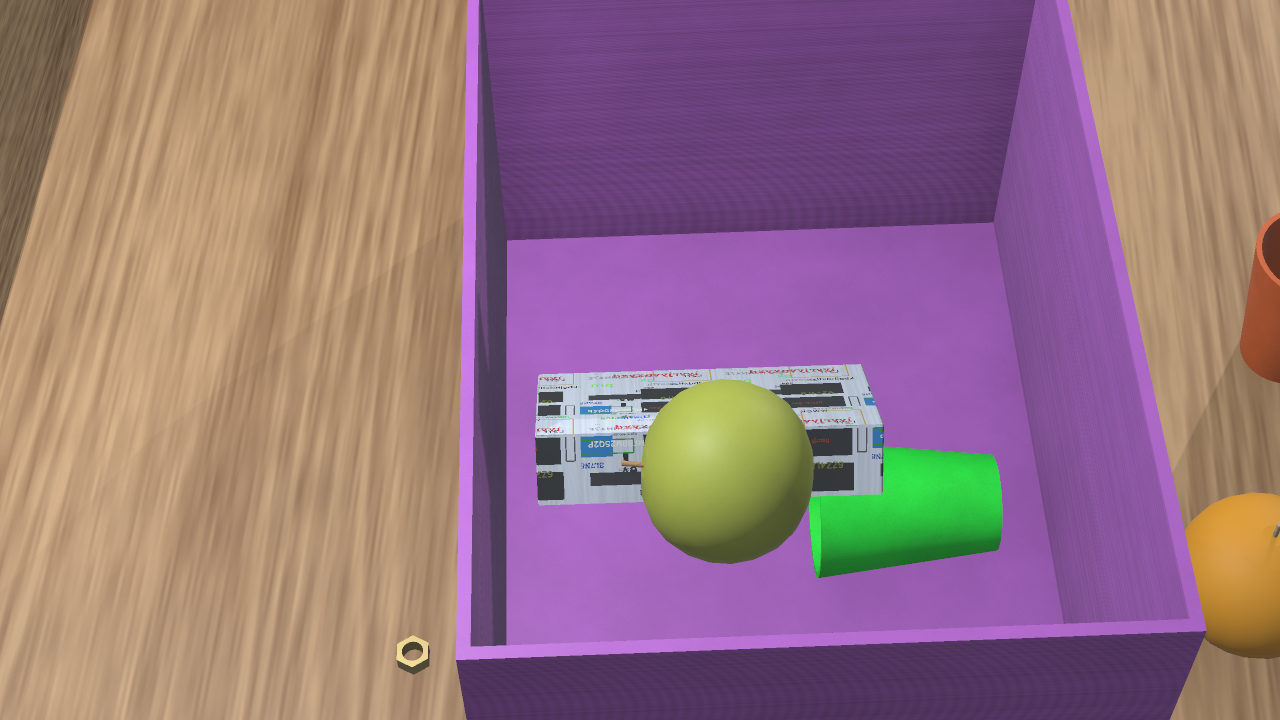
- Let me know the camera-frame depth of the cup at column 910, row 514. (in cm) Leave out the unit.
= 106
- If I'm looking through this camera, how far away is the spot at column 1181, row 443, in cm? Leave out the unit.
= 116
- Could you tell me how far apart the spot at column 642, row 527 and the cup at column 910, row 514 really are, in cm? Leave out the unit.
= 15
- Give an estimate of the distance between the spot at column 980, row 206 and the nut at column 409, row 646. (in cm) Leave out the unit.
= 43
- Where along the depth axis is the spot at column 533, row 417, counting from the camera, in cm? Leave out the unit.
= 117
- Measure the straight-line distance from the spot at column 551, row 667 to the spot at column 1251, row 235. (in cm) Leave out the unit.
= 60
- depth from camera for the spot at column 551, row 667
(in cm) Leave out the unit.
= 85
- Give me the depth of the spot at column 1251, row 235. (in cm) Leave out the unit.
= 125
